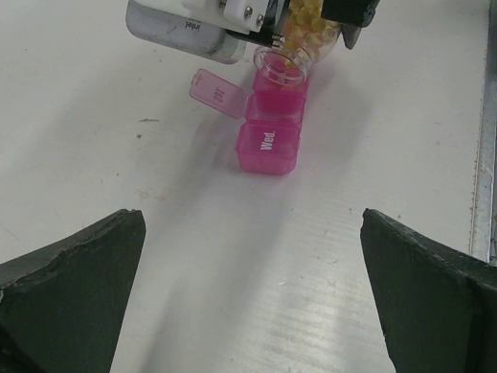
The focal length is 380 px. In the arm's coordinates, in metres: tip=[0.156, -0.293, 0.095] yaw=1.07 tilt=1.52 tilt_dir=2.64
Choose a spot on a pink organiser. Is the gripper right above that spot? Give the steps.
Pink organiser: pixel (273, 111)
Where the gripper would land: (262, 287)
Gap right in the image ~ 0.011 m
Gap up in the image ~ 0.113 m
Image right, in the arm's axes = (cos(yaw), sin(yaw)) = (cos(1.07), sin(1.07)) = (0.480, 0.877)
Image up, in the arm's axes = (-sin(yaw), cos(yaw)) = (-0.877, 0.480)
Move = gap right * image right + gap up * image up = 0.011 * (0.480, 0.877) + 0.113 * (-0.877, 0.480) = (-0.094, 0.064) m
New position = tip + move = (0.156, -0.293) + (-0.094, 0.064) = (0.062, -0.229) m
Distance to move = sqrt((-0.094)**2 + 0.064**2) = 0.114 m
Lined up (within 0.02 m)? 0.114 >= 0.02, so no
